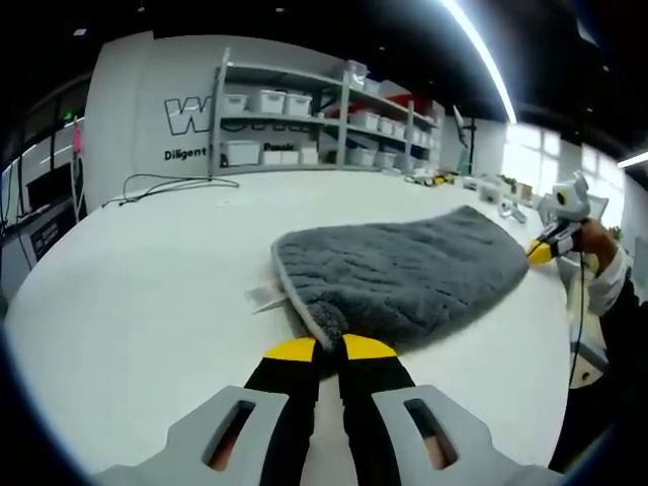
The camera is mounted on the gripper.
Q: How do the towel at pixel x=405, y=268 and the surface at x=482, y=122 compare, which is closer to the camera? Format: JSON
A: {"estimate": "towel at pixel x=405, y=268"}
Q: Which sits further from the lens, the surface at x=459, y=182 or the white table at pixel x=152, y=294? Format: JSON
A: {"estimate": "surface at x=459, y=182"}
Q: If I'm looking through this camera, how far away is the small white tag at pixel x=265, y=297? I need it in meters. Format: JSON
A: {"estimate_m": 0.166}
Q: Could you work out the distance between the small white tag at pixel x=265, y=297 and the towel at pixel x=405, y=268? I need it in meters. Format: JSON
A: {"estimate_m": 0.118}
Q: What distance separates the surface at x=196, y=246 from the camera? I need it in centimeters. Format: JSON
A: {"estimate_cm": 23.8}
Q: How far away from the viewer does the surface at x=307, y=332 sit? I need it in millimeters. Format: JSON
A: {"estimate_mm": 135}
